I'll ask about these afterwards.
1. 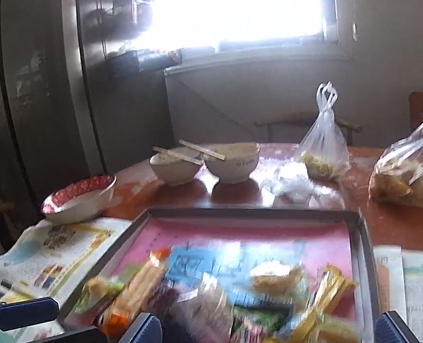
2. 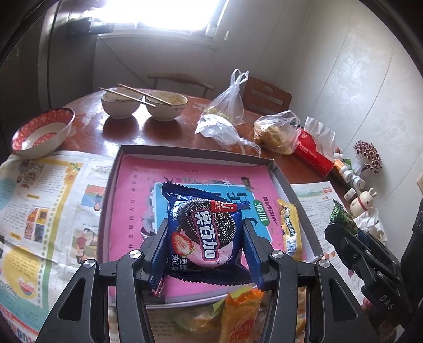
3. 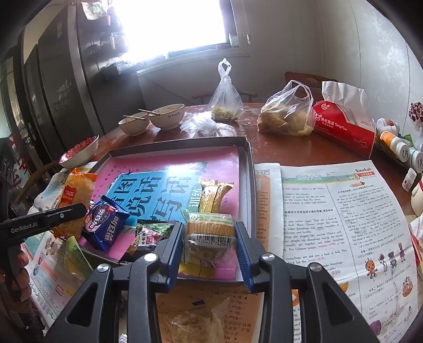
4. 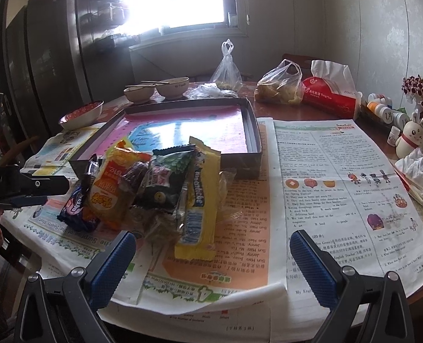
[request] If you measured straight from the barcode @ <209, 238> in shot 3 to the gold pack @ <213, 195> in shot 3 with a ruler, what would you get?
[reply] Looks like 6.4 centimetres.
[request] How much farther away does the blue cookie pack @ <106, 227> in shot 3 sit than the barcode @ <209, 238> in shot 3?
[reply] Around 5.8 centimetres, I think.
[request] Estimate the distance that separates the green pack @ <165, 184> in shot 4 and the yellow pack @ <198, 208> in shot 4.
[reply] Around 3.4 centimetres.
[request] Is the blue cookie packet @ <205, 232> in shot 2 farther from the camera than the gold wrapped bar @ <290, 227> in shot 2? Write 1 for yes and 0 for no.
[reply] 0
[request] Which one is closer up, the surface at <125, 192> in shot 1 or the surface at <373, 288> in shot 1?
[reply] Looks like the surface at <373, 288> in shot 1.
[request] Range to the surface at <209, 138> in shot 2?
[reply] The camera is 40.3 centimetres from the surface at <209, 138> in shot 2.
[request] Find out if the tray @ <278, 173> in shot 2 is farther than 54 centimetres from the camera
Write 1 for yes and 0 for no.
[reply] 0
